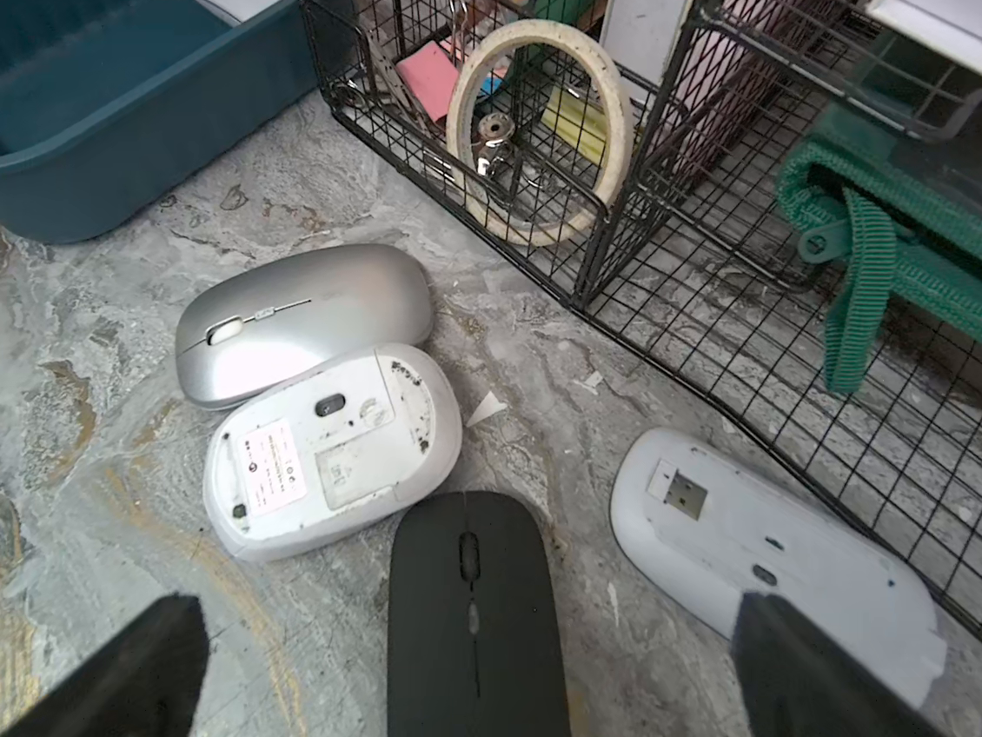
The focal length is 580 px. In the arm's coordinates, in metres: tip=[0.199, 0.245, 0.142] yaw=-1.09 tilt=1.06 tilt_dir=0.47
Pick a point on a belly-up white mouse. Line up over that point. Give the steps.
Belly-up white mouse: pixel (332, 453)
Where the gripper would land: (474, 671)
Error right in the picture ≈ -0.053 m
Error up in the picture ≈ 0.064 m
Picture right, in the arm's axes = (cos(yaw), sin(yaw)) = (cos(-1.09), sin(-1.09)) = (0.462, -0.887)
Picture up, in the arm's axes = (-sin(yaw), cos(yaw)) = (0.887, 0.462)
Move = error right * picture right + error up * picture up = -0.053 * (0.462, -0.887) + 0.064 * (0.887, 0.462) = (0.032, 0.077) m
Target = tip + move = (0.199, 0.245) + (0.032, 0.077) = (0.231, 0.322) m
Distance to move = sqrt(0.032^2 + 0.077^2) = 0.083 m
Lined up already (within 0.02 m)? 0.083 >= 0.02, so no
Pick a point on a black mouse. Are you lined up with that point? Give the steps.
Black mouse: pixel (475, 683)
Where the gripper would land: (474, 671)
Error right in the picture ≈ 0.001 m
Error up in the picture ≈ -0.003 m
Picture right, in the arm's axes = (cos(yaw), sin(yaw)) = (cos(-1.09), sin(-1.09)) = (0.462, -0.887)
Picture up, in the arm's axes = (-sin(yaw), cos(yaw)) = (0.887, 0.462)
Move = error right * picture right + error up * picture up = 0.001 * (0.462, -0.887) + (-0.003) * (0.887, 0.462) = (-0.002, -0.002) m
Target = tip + move = (0.199, 0.245) + (-0.002, -0.002) = (0.197, 0.243) m
Distance to move = sqrt((-0.002)^2 + (-0.002)^2) = 0.003 m
Lined up (within 0.02 m)? 0.003 < 0.02, so yes
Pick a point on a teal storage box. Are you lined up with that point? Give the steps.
Teal storage box: pixel (52, 157)
Where the gripper would land: (474, 671)
Error right in the picture ≈ -0.178 m
Error up in the picture ≈ 0.167 m
Picture right, in the arm's axes = (cos(yaw), sin(yaw)) = (cos(-1.09), sin(-1.09)) = (0.462, -0.887)
Picture up, in the arm's axes = (-sin(yaw), cos(yaw)) = (0.887, 0.462)
Move = error right * picture right + error up * picture up = -0.178 * (0.462, -0.887) + 0.167 * (0.887, 0.462) = (0.066, 0.235) m
Target = tip + move = (0.199, 0.245) + (0.066, 0.235) = (0.265, 0.480) m
Distance to move = sqrt(0.066^2 + 0.235^2) = 0.244 m
Lined up (within 0.02 m)? 0.244 >= 0.02, so no
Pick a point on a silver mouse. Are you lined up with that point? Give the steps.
Silver mouse: pixel (305, 320)
Where the gripper would land: (474, 671)
Error right in the picture ≈ -0.073 m
Error up in the picture ≈ 0.118 m
Picture right, in the arm's axes = (cos(yaw), sin(yaw)) = (cos(-1.09), sin(-1.09)) = (0.462, -0.887)
Picture up, in the arm's axes = (-sin(yaw), cos(yaw)) = (0.887, 0.462)
Move = error right * picture right + error up * picture up = -0.073 * (0.462, -0.887) + 0.118 * (0.887, 0.462) = (0.071, 0.119) m
Target = tip + move = (0.199, 0.245) + (0.071, 0.119) = (0.270, 0.364) m
Distance to move = sqrt(0.071^2 + 0.119^2) = 0.139 m
Lined up (within 0.02 m)? 0.139 >= 0.02, so no
